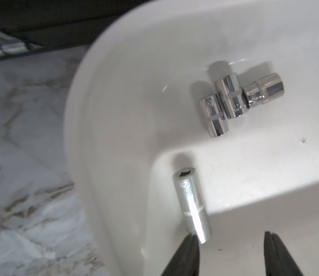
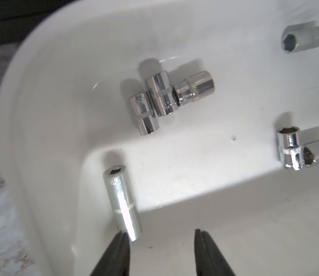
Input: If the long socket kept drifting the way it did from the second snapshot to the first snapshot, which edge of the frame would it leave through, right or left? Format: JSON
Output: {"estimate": "right"}
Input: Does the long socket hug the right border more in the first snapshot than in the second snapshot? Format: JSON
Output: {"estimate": "yes"}
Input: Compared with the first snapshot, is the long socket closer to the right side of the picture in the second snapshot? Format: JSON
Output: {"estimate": "no"}
